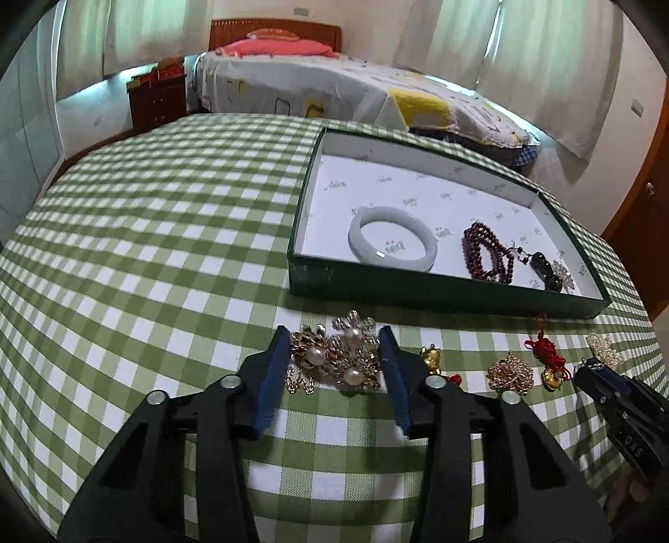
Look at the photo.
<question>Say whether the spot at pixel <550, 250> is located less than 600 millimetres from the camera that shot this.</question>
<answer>Yes.</answer>
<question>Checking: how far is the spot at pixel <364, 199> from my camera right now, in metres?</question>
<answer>0.231 metres.</answer>
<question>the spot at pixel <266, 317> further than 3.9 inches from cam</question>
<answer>Yes.</answer>
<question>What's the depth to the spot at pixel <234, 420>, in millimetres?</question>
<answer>62 millimetres.</answer>
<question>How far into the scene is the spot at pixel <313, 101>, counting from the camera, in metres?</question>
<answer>0.581 metres.</answer>
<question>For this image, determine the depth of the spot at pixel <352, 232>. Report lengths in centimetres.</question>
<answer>18.6 centimetres.</answer>
